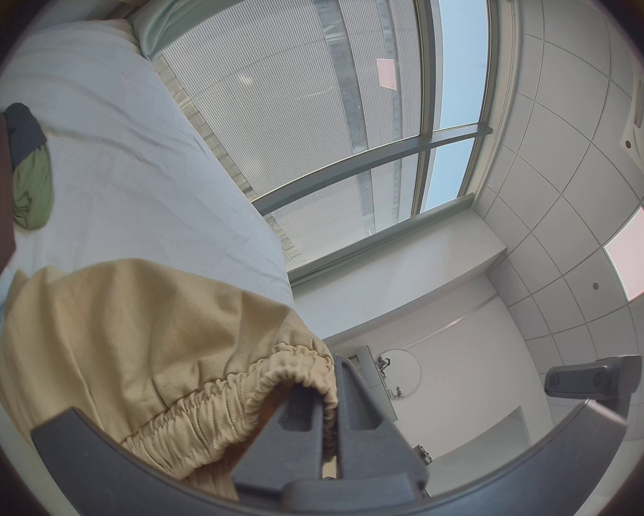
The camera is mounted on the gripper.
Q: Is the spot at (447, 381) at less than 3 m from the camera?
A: yes
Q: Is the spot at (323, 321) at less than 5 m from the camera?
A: yes
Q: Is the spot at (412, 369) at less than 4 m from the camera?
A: yes
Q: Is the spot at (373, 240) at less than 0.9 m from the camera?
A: no
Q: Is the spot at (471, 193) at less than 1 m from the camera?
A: no
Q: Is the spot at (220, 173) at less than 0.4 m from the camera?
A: no
